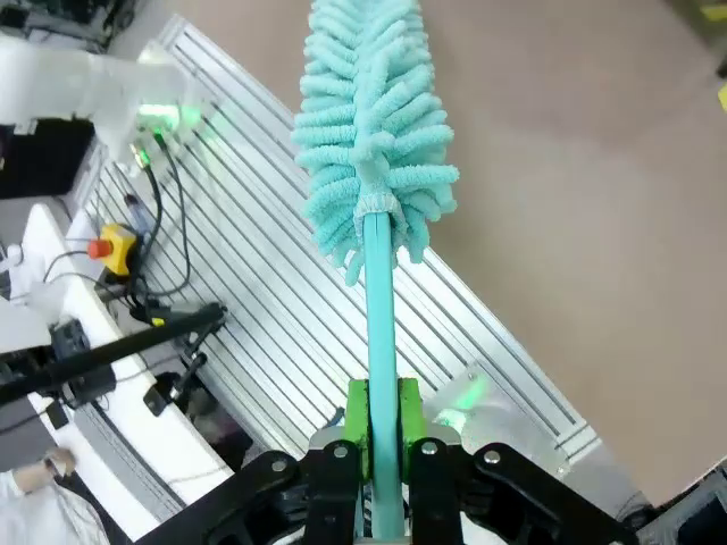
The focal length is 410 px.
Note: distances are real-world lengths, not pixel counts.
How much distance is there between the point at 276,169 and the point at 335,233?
47.5 cm

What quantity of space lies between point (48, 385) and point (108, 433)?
520mm

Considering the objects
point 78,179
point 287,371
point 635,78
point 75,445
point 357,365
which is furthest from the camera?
point 78,179

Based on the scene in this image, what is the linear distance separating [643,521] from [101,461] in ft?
5.62

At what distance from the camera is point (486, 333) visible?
0.53m

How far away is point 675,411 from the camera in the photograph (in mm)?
340

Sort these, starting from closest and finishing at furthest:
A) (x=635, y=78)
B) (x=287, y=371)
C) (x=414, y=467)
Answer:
(x=414, y=467)
(x=635, y=78)
(x=287, y=371)

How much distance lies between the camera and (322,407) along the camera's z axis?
646 mm

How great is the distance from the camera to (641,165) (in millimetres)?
317

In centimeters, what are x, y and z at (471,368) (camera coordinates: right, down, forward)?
(15.3, 12.0, 54.4)

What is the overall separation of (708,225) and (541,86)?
8.66 inches

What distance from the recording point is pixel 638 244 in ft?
1.09

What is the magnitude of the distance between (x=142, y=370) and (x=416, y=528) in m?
0.69

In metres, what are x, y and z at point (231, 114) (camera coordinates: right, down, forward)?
(-0.210, -0.271, 0.603)

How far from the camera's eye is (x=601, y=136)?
1.071ft

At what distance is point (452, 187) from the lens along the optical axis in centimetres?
38.6

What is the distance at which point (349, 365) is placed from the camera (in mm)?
612

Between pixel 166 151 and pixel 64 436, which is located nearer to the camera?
pixel 166 151

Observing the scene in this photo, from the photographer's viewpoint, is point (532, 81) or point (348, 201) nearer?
point (348, 201)

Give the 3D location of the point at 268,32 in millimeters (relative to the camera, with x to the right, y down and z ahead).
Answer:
(-110, -296, 416)

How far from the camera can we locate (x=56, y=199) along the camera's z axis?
1.87m

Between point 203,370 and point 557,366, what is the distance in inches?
23.91

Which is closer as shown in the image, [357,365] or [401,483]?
[401,483]
